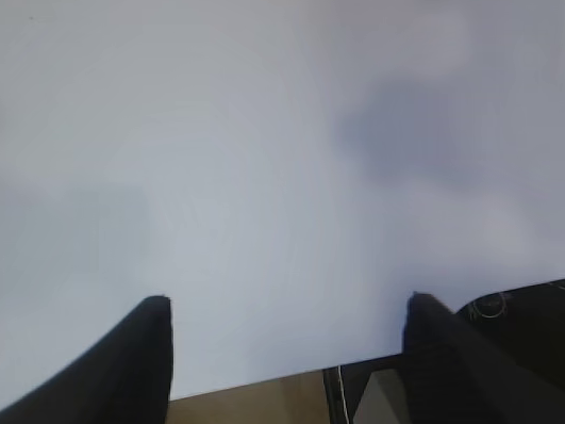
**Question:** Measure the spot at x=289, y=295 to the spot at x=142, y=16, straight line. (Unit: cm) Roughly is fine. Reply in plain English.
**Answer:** From the spot at x=289, y=295 to the spot at x=142, y=16 it is 21 cm.

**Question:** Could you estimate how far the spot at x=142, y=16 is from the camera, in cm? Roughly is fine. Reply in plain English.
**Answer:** Judging by eye, the spot at x=142, y=16 is 35 cm from the camera.

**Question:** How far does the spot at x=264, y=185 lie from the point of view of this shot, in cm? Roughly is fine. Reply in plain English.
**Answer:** The spot at x=264, y=185 sits 34 cm from the camera.

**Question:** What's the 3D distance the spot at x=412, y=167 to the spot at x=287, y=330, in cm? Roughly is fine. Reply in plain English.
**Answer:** The spot at x=287, y=330 lies at a distance from the spot at x=412, y=167 of about 13 cm.

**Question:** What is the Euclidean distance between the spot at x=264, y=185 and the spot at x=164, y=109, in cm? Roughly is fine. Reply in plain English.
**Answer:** distance from the spot at x=264, y=185 to the spot at x=164, y=109 is roughly 8 cm

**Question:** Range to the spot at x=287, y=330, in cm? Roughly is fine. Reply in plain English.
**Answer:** The depth of the spot at x=287, y=330 is 34 cm.

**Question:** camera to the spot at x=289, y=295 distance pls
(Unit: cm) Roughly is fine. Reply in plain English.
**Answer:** The z-distance from the camera to the spot at x=289, y=295 is 34 cm.

